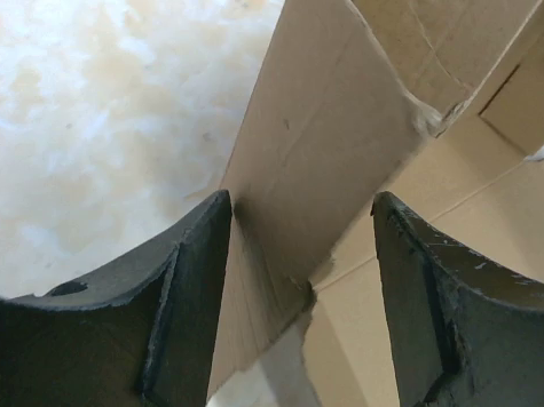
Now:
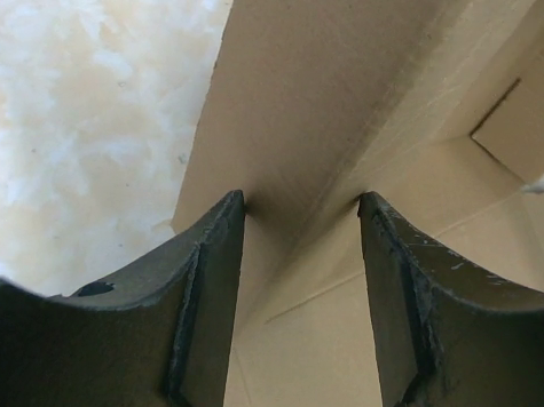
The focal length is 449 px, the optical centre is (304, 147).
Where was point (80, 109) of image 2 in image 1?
[110, 89]
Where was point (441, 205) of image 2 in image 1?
[438, 179]
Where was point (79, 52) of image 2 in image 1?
[106, 37]
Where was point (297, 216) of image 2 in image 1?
moved
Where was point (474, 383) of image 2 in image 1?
on the gripper
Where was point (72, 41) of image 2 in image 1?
[99, 28]
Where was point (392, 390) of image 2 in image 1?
on the gripper
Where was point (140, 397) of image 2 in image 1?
on the gripper
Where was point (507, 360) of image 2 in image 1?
on the gripper
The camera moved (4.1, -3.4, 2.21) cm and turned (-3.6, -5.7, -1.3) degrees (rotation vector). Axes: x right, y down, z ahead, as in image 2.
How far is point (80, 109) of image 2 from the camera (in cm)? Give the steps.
In image 1: (110, 89)
Lens distortion: small
With the camera's turn undone = (110, 89) rotated by (3.6, 5.7, 1.3) degrees = (161, 59)
Parallax in x = 161 - 80 = 81 px
Pixels from centre = 161 - 304 = -143 px
Depth = (focal length × move right - pixels from centre × move ahead) / parallax = (449 × 4.1 - (-143) × 2.21) / 81 = (1840.9 - (-316.03)) / 81 = 2156.93 / 81 = 26.6 cm
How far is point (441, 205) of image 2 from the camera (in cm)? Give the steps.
In image 1: (438, 179)
Lens distortion: small
With the camera's turn undone = (438, 179) rotated by (3.6, 5.7, 1.3) degrees = (487, 155)
Parallax in y = 155 - 205 = -50 px
Pixels from centre = 155 - 147 = 8 px
Depth = (focal length × move down - pixels from centre × move ahead) / parallax = (449 × (-3.4) - 8 × 2.21) / (-50) = (-1526.6 - 17.68) / (-50) = -1544.28 / (-50) = 30.9 cm
